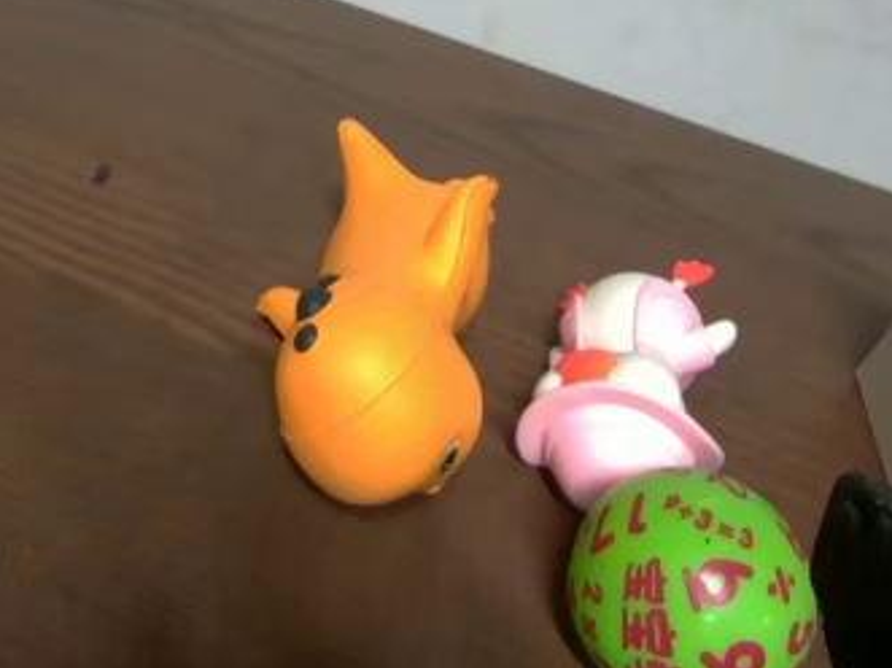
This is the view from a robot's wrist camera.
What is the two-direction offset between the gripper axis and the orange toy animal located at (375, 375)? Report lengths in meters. Aligning the claw with the orange toy animal located at (375, 375) in the gripper frame takes 0.003 m to the left and 0.081 m down.
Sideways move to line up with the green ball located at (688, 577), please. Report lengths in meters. Roughly 0.077 m to the right for the green ball located at (688, 577).
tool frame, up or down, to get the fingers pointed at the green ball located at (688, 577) For pointing at the green ball located at (688, 577), the required vertical shift in the tool frame is down.
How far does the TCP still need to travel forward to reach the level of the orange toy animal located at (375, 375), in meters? Close to 0.136 m.
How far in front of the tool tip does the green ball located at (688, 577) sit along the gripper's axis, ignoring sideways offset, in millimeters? Something like 88 mm.
